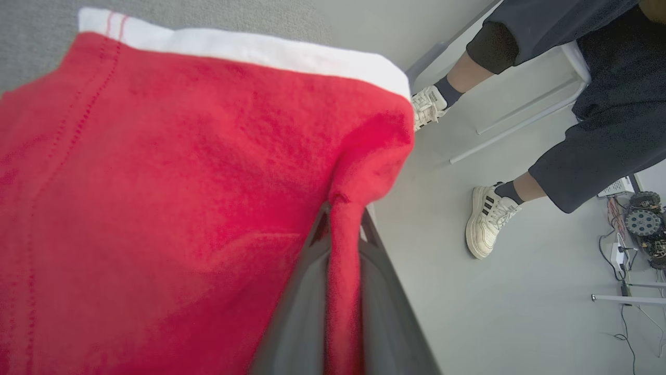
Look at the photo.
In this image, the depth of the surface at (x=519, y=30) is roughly 47.0 cm.
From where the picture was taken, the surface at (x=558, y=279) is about 116.5 cm away.
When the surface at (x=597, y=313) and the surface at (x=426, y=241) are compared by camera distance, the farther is the surface at (x=597, y=313).
